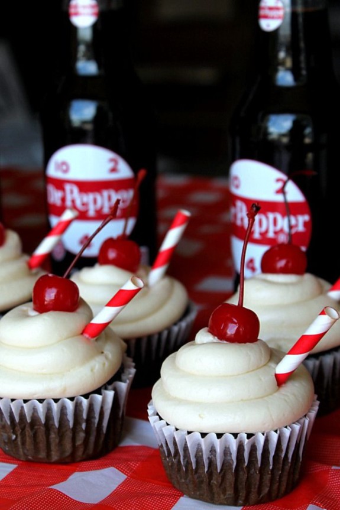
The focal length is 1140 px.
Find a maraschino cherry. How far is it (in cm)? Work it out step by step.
Location: (238, 314)
Opposite edges: (232, 341), (253, 204)
Apparent size = √((253 - 232)² + (341 - 204)²) = 139 px
True size ≈ 5.6 cm
Depth = focal length × true size / apparent size = 1140 × 5.6 / 139 = 45.9 cm
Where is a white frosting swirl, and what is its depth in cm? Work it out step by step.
Location: (229, 388)
Opposite edges: (155, 383), (313, 394)
Apparent size = √((313 - 155)² + (394 - 383)²) = 158 px
True size ≈ 6.2 cm
Depth = focal length × true size / apparent size = 1140 × 6.2 / 158 = 44.7 cm
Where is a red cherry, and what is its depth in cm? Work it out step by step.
Location: (62, 285)
Opposite edges: (40, 312), (118, 199)
Apparent size = √((118 - 40)² + (312 - 199)²) = 137 px
True size ≈ 5.9 cm
Depth = focal length × true size / apparent size = 1140 × 5.9 / 137 = 49.1 cm
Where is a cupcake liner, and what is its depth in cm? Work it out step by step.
Location: (233, 461)
Opposite edges: (162, 461), (301, 460)
Apparent size = √((301 - 162)² + (461 - 460)²) = 139 px
True size ≈ 5.6 cm
Depth = focal length × true size / apparent size = 1140 × 5.6 / 139 = 45.9 cm
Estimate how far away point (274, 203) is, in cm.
59.1
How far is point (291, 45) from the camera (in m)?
0.591
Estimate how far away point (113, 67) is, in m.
0.645
